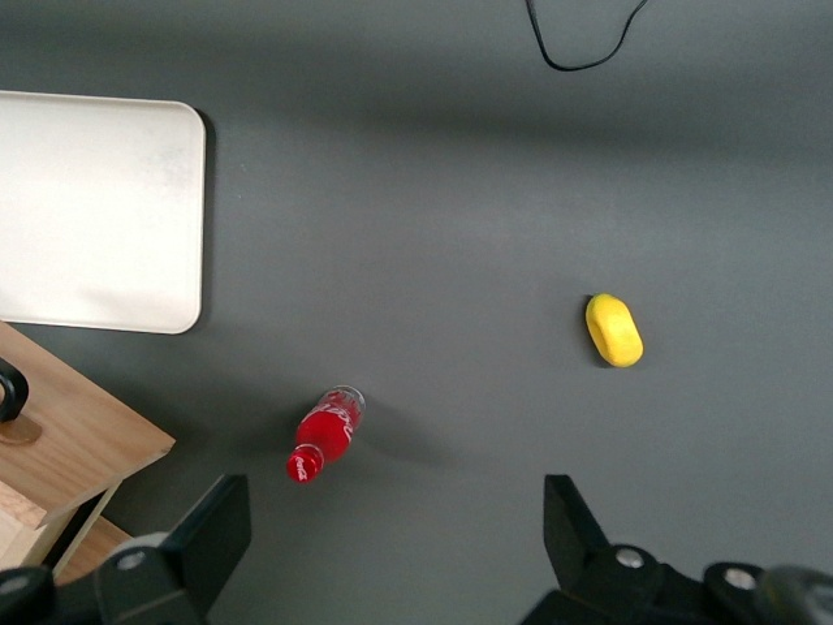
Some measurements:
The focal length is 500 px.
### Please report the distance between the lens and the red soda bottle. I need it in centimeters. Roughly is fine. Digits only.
48

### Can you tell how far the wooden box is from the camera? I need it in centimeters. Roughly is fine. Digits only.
32

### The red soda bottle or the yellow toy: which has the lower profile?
yellow toy

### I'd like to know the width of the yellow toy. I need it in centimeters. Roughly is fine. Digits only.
5

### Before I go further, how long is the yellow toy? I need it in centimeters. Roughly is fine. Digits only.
9

